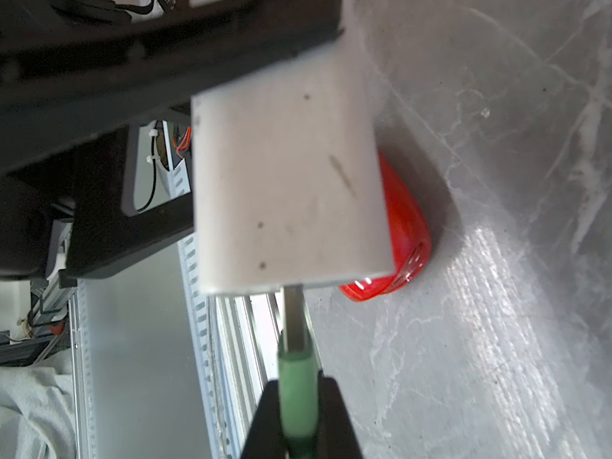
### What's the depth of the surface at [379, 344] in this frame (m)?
0.207m, roughly.

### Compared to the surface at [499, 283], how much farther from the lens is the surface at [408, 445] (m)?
It's 0.036m deeper.

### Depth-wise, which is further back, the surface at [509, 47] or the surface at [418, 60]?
That would be the surface at [418, 60].

